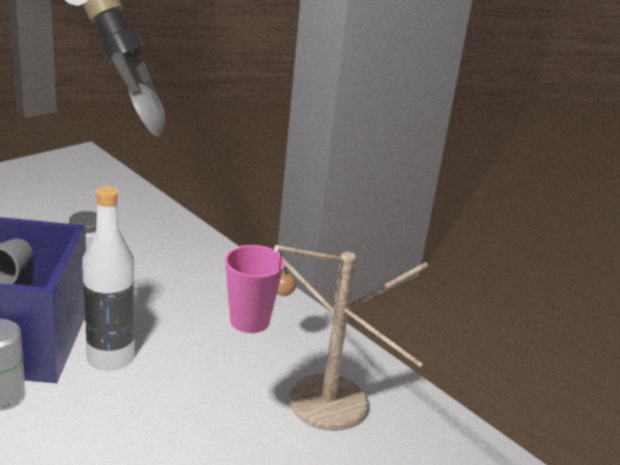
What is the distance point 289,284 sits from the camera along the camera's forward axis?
1404 mm

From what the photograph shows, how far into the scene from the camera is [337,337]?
4.240ft

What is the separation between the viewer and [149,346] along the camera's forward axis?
145.1 centimetres

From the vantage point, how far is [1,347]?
4.045ft

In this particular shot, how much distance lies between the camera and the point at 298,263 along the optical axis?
9.336ft

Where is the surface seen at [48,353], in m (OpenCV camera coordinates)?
(-0.395, 0.183, 1.321)

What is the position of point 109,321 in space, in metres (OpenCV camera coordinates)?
(-0.307, 0.137, 1.340)

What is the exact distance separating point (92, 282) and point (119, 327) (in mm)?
89

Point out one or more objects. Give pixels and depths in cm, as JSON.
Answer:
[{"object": "ball", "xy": [286, 284], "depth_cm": 140.2}, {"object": "cup", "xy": [1, 262], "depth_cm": 140.8}, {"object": "bottle", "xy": [109, 290], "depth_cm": 131.2}]

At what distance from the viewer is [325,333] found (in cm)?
153.0

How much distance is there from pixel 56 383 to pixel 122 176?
718mm

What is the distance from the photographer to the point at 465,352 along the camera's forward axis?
2.861 m

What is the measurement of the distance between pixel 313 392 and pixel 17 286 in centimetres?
47.3

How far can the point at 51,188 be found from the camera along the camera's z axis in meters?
1.889

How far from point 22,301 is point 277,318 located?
46.0 cm
